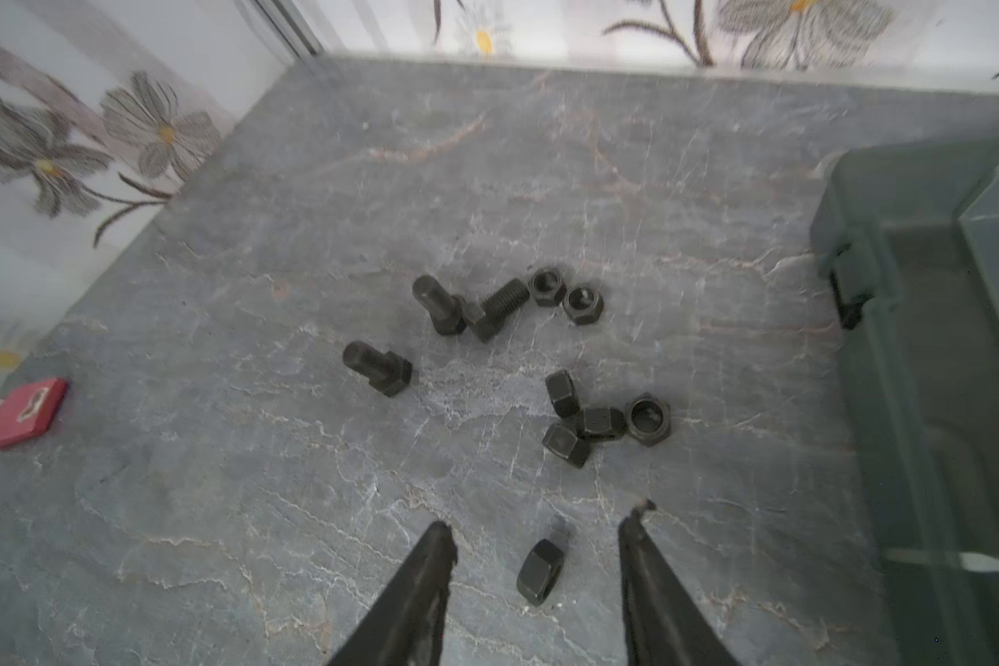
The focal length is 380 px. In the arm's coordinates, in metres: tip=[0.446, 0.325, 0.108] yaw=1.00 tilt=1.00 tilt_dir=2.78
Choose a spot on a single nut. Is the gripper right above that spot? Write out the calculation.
Single nut: at (540, 572)
Spot straight below the gripper: (592, 545)
Gap right in the picture ≈ -0.020 m
Gap up in the picture ≈ -0.009 m
Picture right, in the arm's axes = (cos(yaw), sin(yaw)) = (cos(1.00), sin(1.00)) = (0.540, 0.841)
Picture up, in the arm's axes = (-sin(yaw), cos(yaw)) = (-0.841, 0.540)
Move = gap right × picture right + gap up × picture up = -0.020 × (0.540, 0.841) + (-0.009) × (-0.841, 0.540) = (-0.003, -0.022) m
Goal = tip + move = (0.446, 0.325) + (-0.003, -0.022) = (0.443, 0.303) m
Distance to move = √((-0.003)² + (-0.022)²) = 0.022 m
Lined up (within 0.02 m)? 0.022 ≥ 0.02, so no
